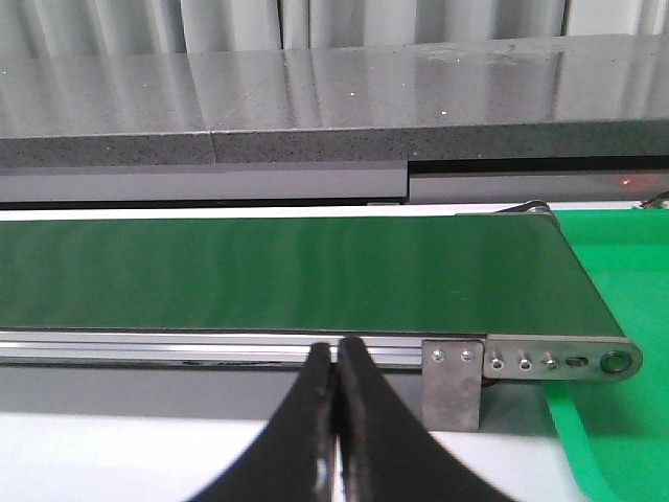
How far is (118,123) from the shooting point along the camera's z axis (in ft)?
2.07

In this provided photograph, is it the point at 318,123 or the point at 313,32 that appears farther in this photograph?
the point at 313,32

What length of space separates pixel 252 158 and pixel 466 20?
28.59 inches

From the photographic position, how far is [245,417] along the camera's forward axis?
334 mm

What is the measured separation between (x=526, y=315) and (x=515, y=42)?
879mm

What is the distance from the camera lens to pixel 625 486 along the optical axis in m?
0.27

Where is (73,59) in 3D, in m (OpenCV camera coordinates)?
(-0.549, -0.383, 1.107)

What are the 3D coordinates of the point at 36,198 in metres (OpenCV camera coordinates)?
(-0.375, -0.052, 0.660)

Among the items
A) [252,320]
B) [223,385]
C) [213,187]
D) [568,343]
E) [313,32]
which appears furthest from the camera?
[313,32]

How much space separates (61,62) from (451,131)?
894mm

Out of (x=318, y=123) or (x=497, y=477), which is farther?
(x=318, y=123)

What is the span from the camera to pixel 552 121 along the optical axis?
21.09 inches

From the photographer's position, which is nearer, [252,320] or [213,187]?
[252,320]

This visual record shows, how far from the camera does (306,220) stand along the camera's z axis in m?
0.42

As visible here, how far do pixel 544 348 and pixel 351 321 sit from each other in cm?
10.5

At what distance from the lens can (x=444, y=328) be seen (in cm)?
29.0

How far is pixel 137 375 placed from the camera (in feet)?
1.23

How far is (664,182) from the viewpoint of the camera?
570mm

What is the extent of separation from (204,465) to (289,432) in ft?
0.85

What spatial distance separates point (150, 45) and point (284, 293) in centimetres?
103.9

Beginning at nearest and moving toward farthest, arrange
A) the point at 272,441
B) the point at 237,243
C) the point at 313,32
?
the point at 272,441, the point at 237,243, the point at 313,32

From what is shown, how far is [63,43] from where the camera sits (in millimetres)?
1192

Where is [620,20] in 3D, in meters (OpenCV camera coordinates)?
(0.577, -0.436, 1.036)
